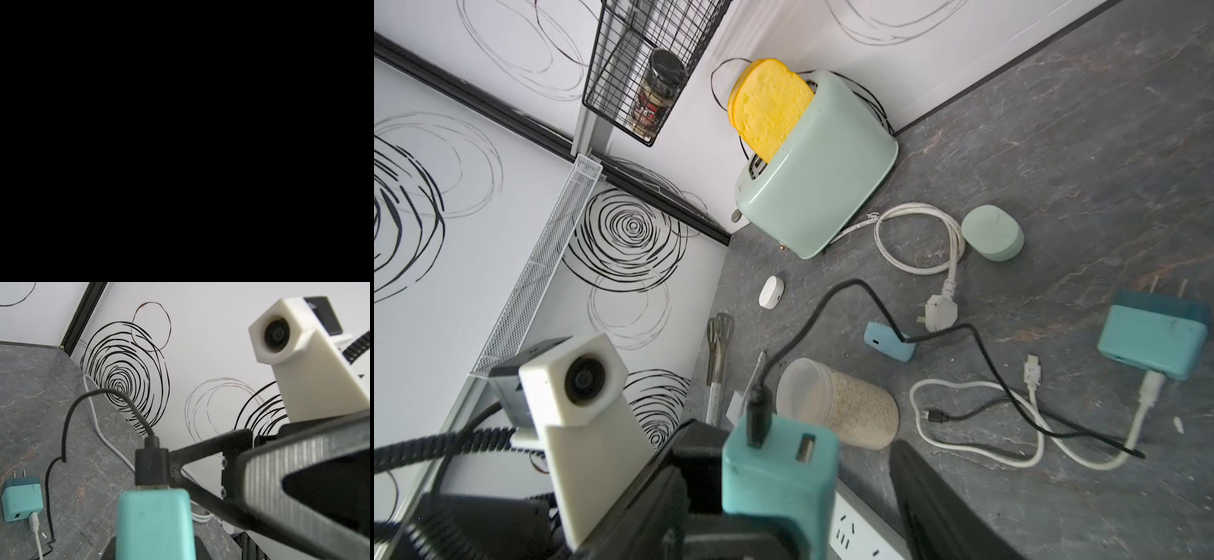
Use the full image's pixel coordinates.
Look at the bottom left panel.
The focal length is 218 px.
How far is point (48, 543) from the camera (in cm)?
28.5
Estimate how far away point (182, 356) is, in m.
0.57
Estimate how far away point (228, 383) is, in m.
0.53
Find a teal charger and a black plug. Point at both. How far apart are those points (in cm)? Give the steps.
Teal charger: pixel (155, 524), depth ≈ 7.5 cm
Black plug: pixel (150, 467), depth ≈ 8.9 cm
Difference across the image ≈ 1.6 cm
Depth difference = 8.9 − 7.5 = 1.4 cm
Total distance = √(difference across the image² + depth difference²) = √(1.6² + 1.4²) = 2.1 cm
